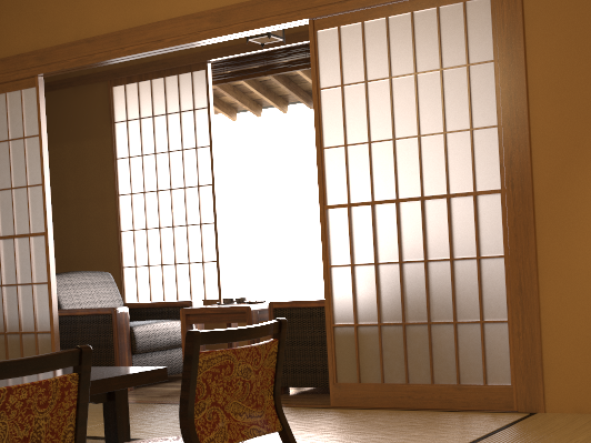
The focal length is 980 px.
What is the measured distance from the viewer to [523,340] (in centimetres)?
432

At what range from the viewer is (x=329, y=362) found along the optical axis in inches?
193

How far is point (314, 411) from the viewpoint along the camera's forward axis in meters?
4.78

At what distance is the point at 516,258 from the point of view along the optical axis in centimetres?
435

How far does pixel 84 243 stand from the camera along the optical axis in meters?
8.09

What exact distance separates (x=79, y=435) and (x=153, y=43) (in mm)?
3438

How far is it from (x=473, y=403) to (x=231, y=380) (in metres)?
1.89

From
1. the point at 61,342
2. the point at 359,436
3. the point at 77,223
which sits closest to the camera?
the point at 359,436

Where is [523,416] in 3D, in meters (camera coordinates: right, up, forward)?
(1.00, -0.85, 4.21)

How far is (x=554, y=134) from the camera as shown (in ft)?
14.0

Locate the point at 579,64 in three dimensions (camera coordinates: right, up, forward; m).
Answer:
(1.22, 0.67, 4.22)

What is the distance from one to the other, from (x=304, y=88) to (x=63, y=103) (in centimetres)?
206

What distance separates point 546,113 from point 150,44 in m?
2.29

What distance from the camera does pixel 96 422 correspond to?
192 inches

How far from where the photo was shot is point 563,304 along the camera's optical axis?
4.24 meters

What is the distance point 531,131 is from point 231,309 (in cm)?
230

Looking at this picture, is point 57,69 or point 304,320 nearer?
point 304,320

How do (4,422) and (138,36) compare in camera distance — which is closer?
(4,422)

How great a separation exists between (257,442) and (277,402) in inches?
35.8

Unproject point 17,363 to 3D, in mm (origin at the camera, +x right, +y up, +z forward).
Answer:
(-620, -318, 2215)

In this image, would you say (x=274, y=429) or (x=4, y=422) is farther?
(x=274, y=429)

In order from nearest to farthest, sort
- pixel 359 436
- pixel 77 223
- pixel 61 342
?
pixel 359 436, pixel 61 342, pixel 77 223

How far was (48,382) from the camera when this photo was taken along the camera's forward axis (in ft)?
7.55
